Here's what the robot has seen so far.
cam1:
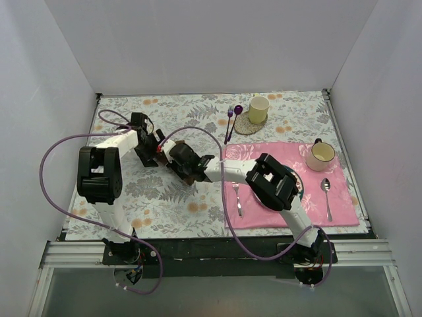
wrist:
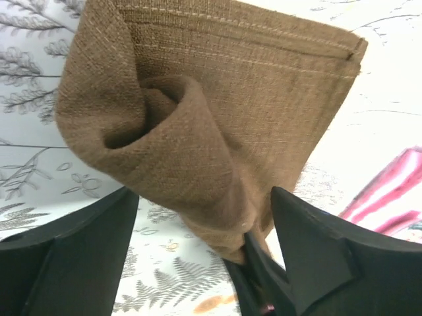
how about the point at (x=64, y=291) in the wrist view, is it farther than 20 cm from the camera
nope
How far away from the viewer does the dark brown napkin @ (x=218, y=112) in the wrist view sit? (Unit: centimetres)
13.9 cm
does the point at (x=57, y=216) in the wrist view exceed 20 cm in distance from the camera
nope
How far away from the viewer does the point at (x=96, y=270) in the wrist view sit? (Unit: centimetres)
9.7 cm
